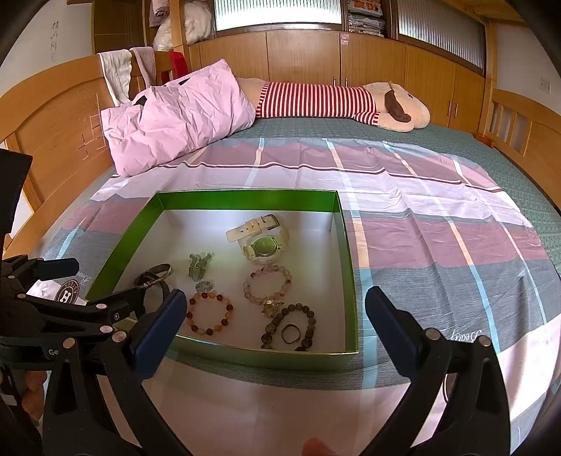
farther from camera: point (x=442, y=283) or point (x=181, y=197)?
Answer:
point (x=181, y=197)
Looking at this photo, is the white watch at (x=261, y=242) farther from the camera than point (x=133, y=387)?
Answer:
yep
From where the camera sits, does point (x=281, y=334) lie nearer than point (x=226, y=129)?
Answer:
yep
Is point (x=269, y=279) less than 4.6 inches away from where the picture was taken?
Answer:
nope
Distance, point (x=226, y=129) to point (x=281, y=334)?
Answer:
26.0 inches
